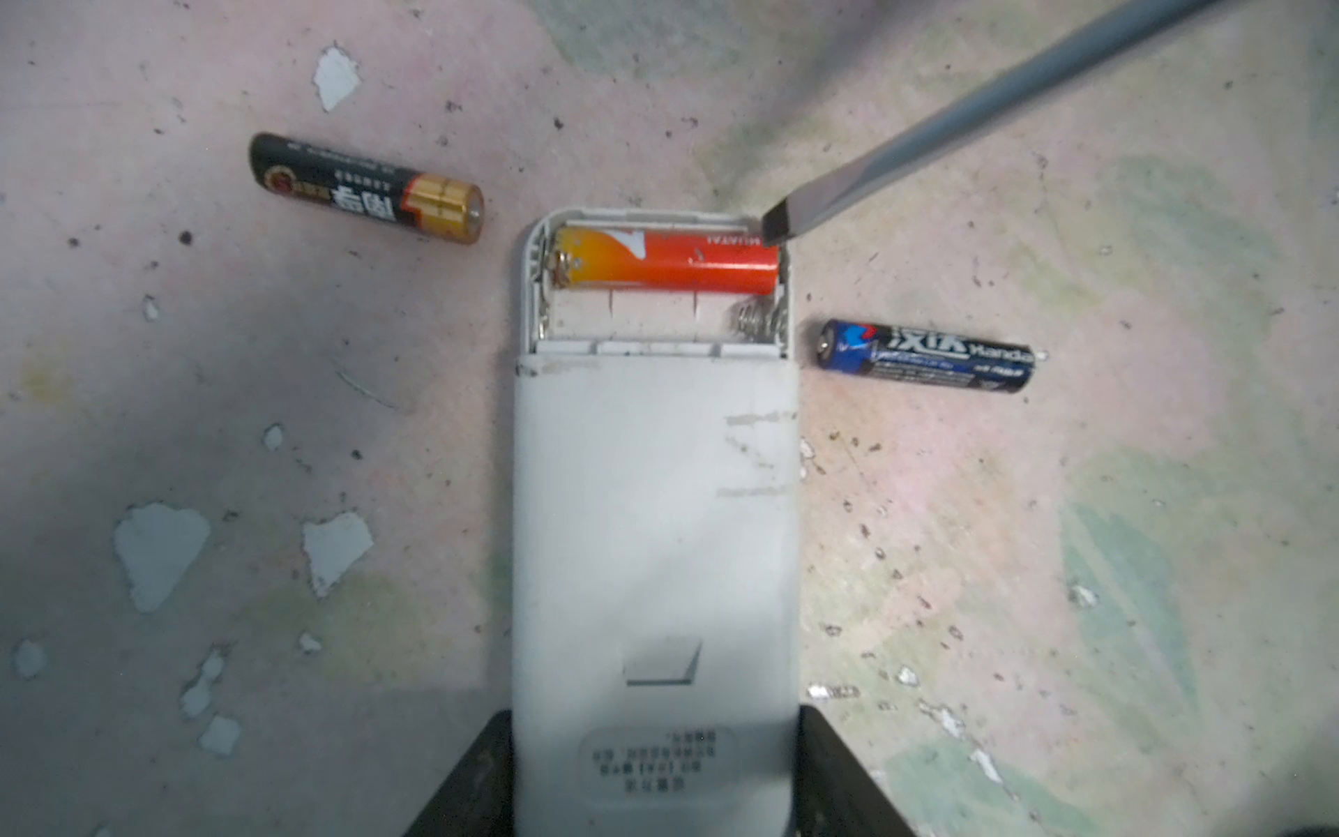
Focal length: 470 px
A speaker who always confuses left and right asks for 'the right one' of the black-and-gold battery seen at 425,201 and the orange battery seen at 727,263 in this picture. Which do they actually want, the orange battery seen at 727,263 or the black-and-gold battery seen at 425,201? the black-and-gold battery
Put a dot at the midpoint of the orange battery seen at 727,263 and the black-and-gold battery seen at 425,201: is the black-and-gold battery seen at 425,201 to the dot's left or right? left
